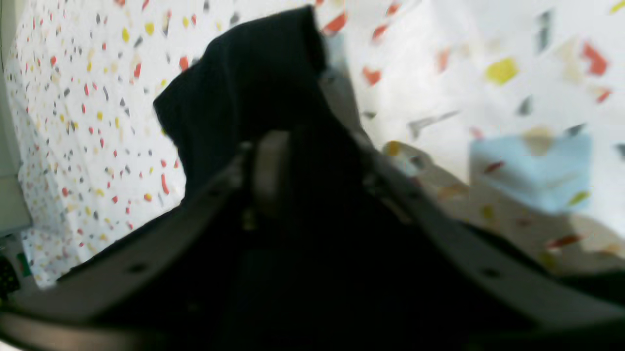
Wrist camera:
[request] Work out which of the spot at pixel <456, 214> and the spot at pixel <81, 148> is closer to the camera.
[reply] The spot at pixel <456, 214> sits closer.
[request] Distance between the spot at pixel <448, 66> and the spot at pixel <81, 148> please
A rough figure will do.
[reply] Roughly 404 mm in a straight line.
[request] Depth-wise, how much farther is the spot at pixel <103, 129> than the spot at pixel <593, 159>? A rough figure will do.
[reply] It's 184 mm farther away.
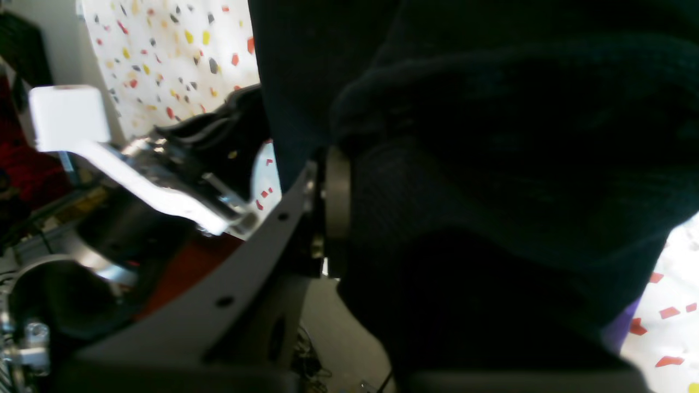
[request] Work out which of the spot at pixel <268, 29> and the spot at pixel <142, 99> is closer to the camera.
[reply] The spot at pixel <268, 29> sits closer.
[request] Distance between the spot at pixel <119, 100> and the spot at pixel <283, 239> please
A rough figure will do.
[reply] Roughly 442 mm in a straight line.
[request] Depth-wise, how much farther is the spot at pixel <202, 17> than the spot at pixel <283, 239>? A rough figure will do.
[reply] It's 180 mm farther away.
